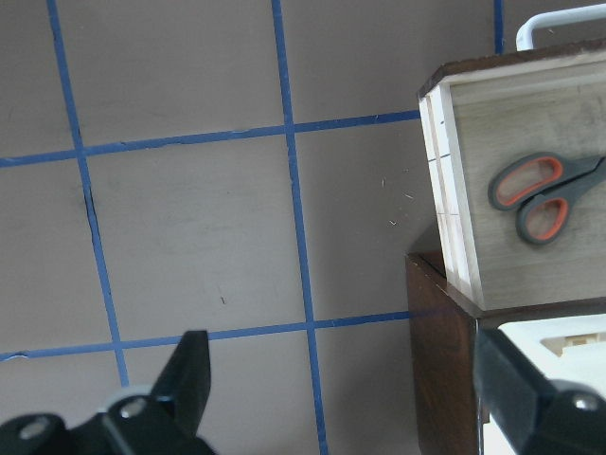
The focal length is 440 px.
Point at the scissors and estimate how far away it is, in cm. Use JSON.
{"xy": [543, 184], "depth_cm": 38.4}
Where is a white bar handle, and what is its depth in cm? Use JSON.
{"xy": [561, 16], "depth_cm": 35.3}
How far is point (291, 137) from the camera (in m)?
0.493
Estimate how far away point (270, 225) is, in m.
0.511
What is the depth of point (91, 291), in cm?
52.1
